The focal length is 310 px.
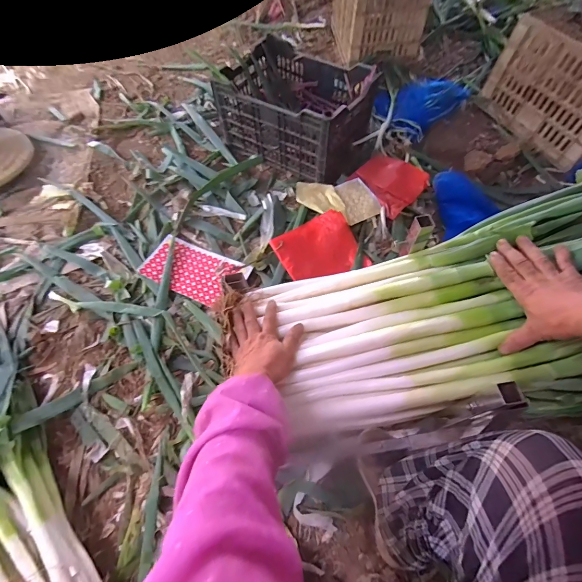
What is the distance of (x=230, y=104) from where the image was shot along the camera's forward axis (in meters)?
1.057

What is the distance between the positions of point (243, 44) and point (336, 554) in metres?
2.082

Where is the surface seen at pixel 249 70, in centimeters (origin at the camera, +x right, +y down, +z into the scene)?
(-14.5, -77.0, 109.5)

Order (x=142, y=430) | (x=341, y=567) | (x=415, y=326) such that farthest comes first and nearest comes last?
(x=142, y=430) → (x=341, y=567) → (x=415, y=326)

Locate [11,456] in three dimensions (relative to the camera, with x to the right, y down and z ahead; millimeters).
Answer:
(-574, 340, 645)

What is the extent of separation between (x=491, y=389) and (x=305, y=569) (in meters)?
0.540

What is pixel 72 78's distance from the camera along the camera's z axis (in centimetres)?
148.9

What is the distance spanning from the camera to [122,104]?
4.403 ft

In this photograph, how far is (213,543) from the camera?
0.670 feet

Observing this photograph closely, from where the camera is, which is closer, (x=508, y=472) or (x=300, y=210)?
(x=508, y=472)

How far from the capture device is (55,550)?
57.8cm

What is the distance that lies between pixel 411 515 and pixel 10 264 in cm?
123.4

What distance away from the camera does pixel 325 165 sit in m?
1.010

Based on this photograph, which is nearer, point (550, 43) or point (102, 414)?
point (102, 414)

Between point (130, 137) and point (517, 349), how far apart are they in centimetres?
141.1

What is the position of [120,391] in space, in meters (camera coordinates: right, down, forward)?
(-0.433, 0.256, 0.796)

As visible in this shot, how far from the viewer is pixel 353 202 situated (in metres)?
1.023

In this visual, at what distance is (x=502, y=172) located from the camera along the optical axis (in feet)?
3.604

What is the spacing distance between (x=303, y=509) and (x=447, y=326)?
0.511 metres

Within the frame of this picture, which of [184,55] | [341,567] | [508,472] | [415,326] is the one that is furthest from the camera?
[184,55]

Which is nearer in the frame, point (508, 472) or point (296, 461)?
point (508, 472)

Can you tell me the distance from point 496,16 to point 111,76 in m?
1.902

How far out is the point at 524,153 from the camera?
1.127 m
